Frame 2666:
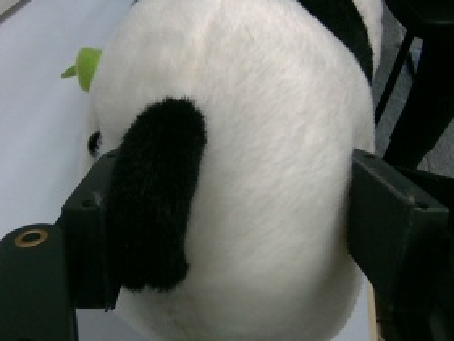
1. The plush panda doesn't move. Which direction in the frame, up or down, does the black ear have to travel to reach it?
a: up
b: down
a
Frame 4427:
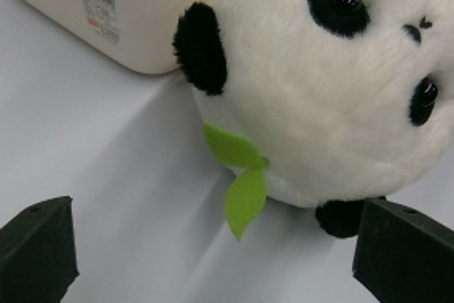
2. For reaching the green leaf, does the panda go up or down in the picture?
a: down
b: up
a
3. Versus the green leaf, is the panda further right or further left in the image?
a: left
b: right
b
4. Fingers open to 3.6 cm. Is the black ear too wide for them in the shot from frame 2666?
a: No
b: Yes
a
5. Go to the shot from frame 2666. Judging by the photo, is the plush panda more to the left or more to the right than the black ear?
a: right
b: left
a
